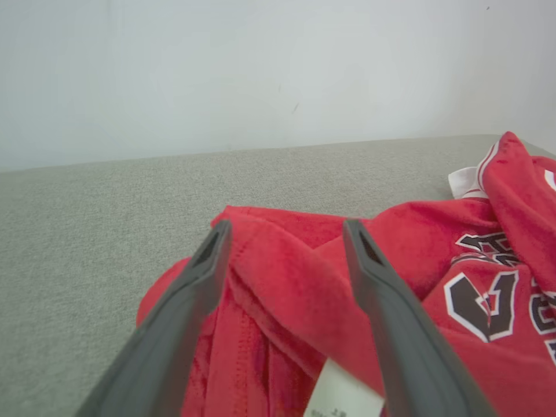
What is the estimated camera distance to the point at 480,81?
60.3cm

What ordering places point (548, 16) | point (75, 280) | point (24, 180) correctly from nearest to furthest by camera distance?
point (75, 280) < point (24, 180) < point (548, 16)

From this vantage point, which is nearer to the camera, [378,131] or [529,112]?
[378,131]

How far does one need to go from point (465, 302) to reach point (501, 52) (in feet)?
2.298

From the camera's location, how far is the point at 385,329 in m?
0.069

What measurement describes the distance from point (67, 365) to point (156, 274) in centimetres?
5.9

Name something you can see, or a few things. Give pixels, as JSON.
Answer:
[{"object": "red folds", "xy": [285, 272]}, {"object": "white label", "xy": [339, 394]}]

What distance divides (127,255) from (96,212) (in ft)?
0.186

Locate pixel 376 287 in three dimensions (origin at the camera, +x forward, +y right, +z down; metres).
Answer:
(0.076, 0.026, 0.021)

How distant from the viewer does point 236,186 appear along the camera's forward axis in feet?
0.859

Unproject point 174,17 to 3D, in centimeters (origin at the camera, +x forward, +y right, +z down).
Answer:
(34.9, -13.2, -24.2)

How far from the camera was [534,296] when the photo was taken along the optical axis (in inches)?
6.39

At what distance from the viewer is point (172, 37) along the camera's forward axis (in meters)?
0.361

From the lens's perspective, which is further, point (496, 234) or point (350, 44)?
point (350, 44)

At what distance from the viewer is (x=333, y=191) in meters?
0.269

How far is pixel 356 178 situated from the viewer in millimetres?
297

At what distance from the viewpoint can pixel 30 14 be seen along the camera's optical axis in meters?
0.298

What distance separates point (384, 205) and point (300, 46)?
0.998 feet
